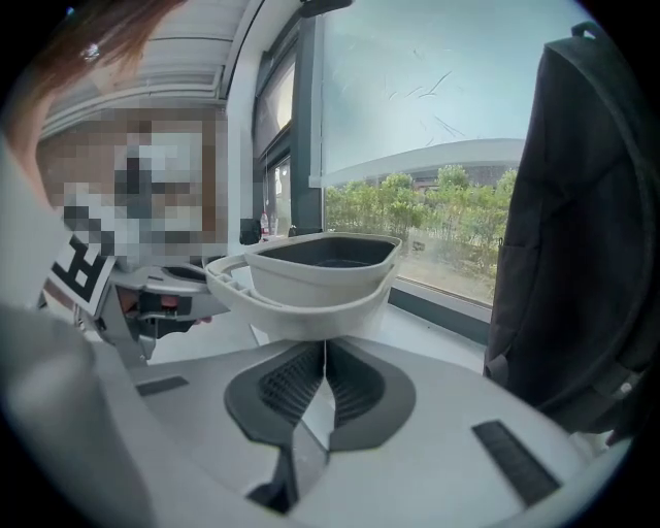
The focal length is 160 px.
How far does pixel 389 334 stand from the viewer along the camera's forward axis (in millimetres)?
302

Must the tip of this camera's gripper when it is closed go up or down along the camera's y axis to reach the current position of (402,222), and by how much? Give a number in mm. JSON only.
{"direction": "up", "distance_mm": 161}

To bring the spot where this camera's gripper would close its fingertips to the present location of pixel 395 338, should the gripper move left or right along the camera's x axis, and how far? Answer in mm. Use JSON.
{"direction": "right", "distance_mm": 145}

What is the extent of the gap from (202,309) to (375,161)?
52.6 centimetres

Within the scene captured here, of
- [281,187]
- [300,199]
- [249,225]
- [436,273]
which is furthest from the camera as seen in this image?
[249,225]

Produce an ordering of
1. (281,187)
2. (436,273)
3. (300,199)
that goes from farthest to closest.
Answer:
(281,187), (300,199), (436,273)

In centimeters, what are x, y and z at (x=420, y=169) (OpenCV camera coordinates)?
(23.2, -23.0, 33.0)

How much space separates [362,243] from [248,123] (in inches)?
66.11

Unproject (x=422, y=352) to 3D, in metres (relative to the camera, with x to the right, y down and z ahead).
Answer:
(0.179, 0.177, 0.248)

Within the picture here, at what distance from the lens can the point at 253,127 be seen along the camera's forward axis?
42.88 inches

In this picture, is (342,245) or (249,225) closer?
(342,245)

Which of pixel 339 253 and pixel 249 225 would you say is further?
pixel 249 225

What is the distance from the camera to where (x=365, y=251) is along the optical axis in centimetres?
31.2

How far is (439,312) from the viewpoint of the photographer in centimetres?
29.0

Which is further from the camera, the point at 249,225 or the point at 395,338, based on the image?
the point at 249,225

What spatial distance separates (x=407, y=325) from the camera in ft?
1.043

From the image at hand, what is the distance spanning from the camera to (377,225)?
0.484 metres

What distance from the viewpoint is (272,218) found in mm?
1261

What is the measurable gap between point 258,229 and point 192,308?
4.121ft

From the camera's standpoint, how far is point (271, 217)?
126.0 cm

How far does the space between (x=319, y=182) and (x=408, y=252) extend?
46.9cm

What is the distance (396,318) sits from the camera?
0.343 metres

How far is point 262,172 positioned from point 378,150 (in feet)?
3.597

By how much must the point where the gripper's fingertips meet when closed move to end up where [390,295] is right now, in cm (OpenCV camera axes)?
(16.8, 4.0, 28.2)

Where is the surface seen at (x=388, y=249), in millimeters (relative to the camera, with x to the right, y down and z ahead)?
(111, -21, 281)

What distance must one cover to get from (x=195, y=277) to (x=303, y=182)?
1.866 ft

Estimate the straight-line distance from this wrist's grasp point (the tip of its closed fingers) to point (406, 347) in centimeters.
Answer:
25.6
